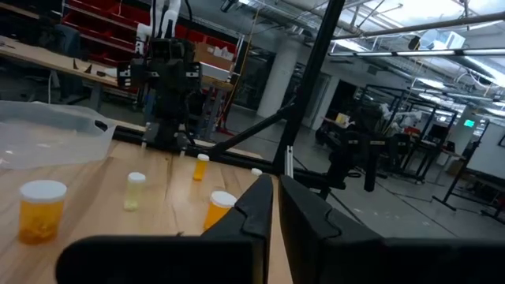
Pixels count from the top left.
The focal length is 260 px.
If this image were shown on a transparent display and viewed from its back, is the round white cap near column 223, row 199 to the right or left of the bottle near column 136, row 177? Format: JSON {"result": "left"}
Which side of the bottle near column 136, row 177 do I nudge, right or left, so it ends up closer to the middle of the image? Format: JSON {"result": "left"}
